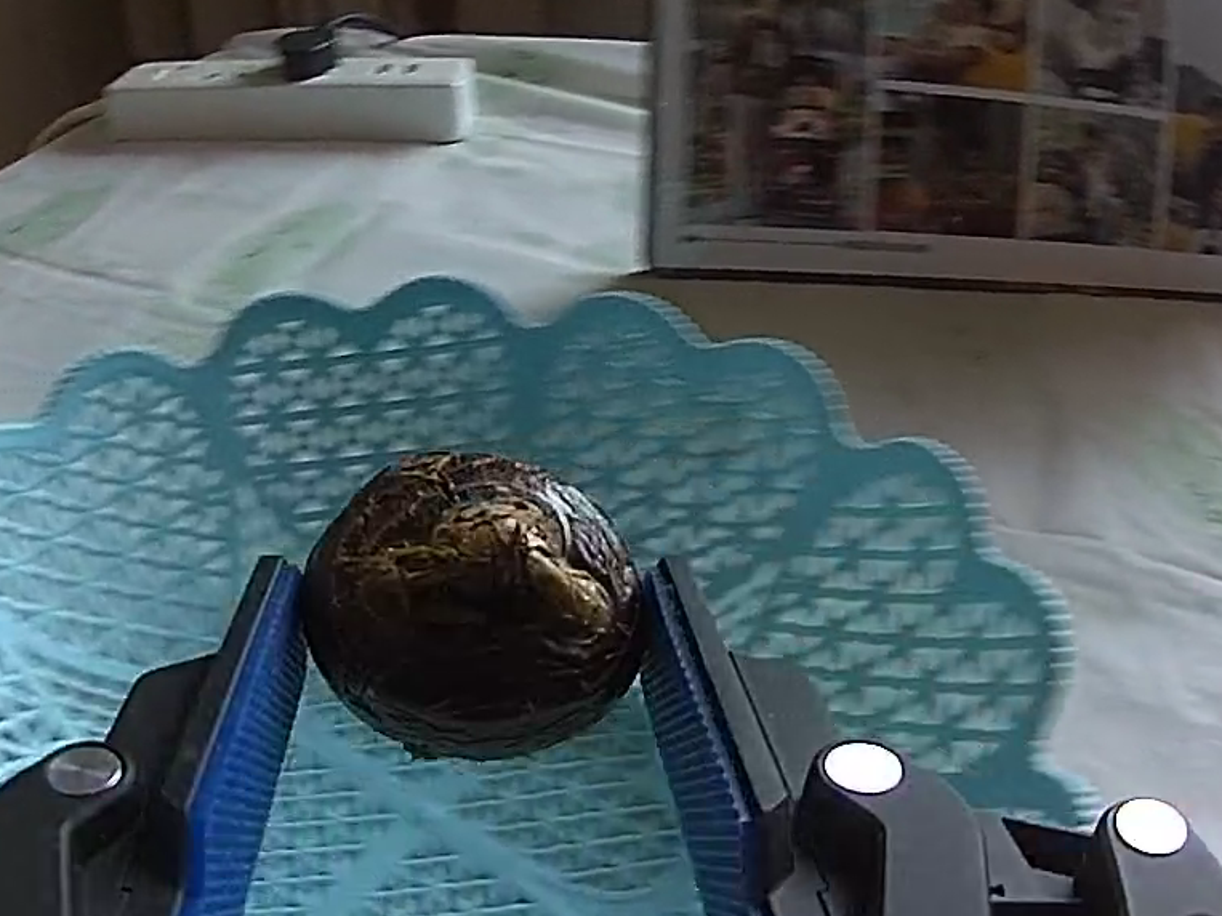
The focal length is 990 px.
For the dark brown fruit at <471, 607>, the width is 1.6 inches.
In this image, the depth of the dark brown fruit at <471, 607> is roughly 4.1 inches.
